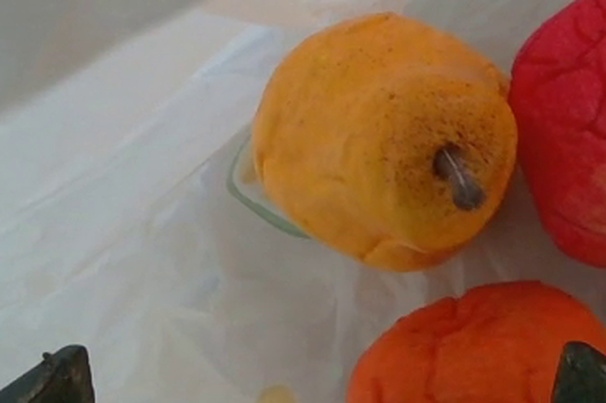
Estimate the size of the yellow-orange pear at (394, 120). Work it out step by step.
Physical size ≈ 5.8 cm
Endpoints: (334, 247), (437, 31)
Size in pixels = √((437 − 334)² + (247 − 31)²) = 239 px
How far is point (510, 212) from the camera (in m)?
0.18
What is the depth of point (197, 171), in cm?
27.5
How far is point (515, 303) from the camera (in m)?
0.13
